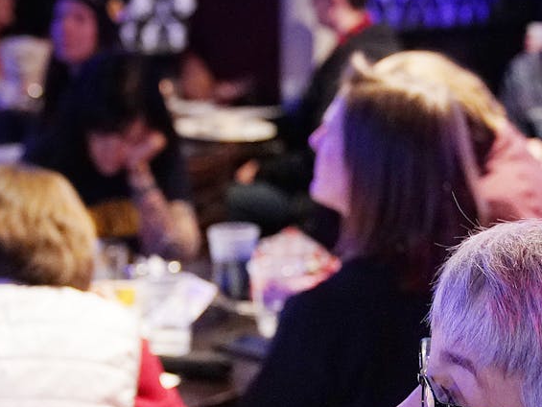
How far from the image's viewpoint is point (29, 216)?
215 centimetres

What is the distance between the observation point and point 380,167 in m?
2.23

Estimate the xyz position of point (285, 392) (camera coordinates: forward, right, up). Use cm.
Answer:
(216, 2, -31)

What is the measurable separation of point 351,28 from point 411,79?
3.12 metres

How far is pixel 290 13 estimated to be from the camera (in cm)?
612

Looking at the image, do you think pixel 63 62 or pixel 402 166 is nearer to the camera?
pixel 402 166

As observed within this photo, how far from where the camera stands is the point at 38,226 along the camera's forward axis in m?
2.14

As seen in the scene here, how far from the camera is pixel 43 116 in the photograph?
461 cm

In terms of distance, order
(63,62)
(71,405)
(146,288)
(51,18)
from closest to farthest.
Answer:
(71,405), (146,288), (63,62), (51,18)

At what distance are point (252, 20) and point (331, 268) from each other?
11.6 ft

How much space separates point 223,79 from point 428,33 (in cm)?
237

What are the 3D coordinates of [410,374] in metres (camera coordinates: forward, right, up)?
(2.09, 0.22, -0.27)

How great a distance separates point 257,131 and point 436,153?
122 inches

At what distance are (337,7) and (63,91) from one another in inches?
49.3

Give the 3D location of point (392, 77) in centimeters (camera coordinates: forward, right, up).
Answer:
(234, 22, 22)

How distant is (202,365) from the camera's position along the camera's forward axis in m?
2.64

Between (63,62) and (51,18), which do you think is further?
(51,18)

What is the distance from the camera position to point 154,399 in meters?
2.12

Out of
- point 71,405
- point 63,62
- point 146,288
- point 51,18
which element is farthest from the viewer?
point 51,18

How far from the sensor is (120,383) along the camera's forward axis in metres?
2.02

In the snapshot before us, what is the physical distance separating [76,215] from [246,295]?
3.49ft

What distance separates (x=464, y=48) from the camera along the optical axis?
8.74 m

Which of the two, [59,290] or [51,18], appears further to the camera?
[51,18]
